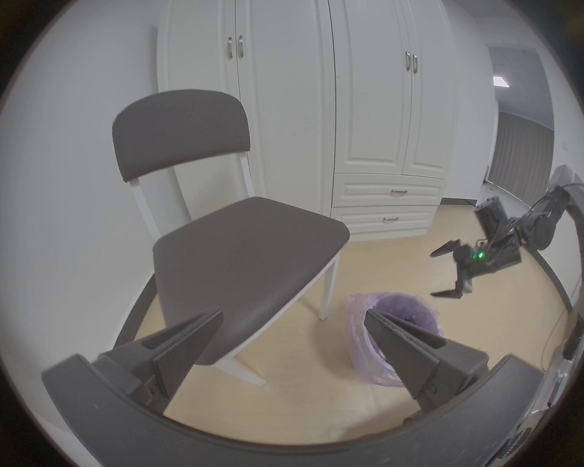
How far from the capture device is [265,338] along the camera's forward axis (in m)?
0.528

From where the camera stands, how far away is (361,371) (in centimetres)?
31.8

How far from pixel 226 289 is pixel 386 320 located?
0.692 feet

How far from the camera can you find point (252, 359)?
0.459m

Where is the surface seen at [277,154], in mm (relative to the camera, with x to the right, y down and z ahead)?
(-60, -356, 661)

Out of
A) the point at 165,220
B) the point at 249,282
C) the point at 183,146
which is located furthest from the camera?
the point at 165,220

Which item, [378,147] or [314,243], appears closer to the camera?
[314,243]

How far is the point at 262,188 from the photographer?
750 millimetres

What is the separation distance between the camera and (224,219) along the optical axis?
1.306 feet

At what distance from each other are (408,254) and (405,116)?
777 mm

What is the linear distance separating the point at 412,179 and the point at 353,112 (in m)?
0.499

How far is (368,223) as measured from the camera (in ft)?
2.938

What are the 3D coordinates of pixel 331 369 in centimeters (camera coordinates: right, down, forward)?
(13.5, 45.5, 41.8)

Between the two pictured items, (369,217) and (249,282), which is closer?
(249,282)

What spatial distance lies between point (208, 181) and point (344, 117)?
0.691 m

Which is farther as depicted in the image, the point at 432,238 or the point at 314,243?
the point at 432,238

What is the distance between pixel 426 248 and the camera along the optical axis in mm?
862

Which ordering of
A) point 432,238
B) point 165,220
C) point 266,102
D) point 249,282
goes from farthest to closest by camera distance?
point 432,238 > point 165,220 > point 266,102 > point 249,282

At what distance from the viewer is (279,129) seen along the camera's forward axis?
59.7 cm

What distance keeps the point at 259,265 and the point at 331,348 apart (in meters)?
0.468

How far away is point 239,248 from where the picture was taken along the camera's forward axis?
0.969ft

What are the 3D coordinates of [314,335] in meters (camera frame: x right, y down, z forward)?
(0.088, 0.381, 0.529)

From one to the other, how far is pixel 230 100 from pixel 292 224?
42.3 cm
